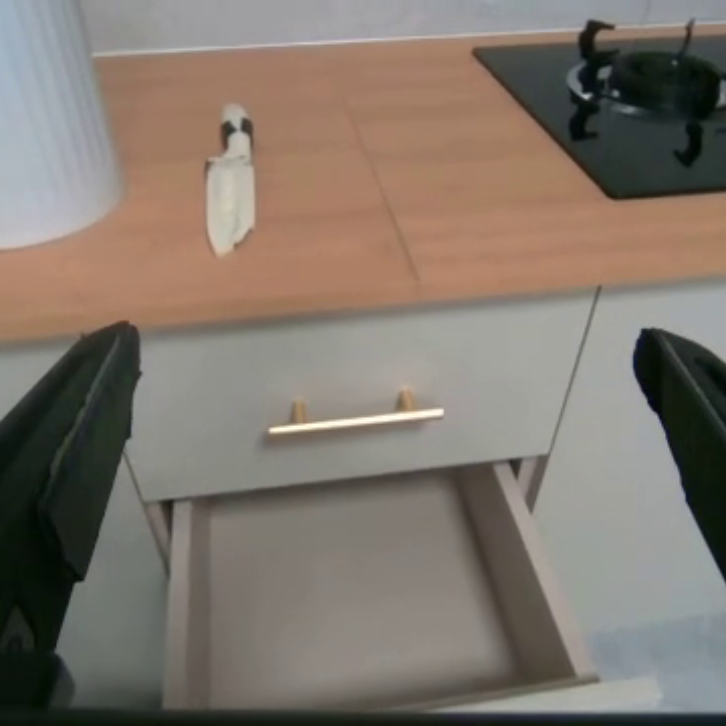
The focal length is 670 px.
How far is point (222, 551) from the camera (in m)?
0.638
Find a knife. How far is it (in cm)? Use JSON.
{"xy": [232, 182], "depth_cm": 48.6}
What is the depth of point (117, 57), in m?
0.735
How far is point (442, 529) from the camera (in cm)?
65.1
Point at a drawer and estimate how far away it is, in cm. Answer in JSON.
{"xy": [368, 593], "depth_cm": 61.2}
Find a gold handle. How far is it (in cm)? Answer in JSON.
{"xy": [408, 414], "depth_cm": 47.0}
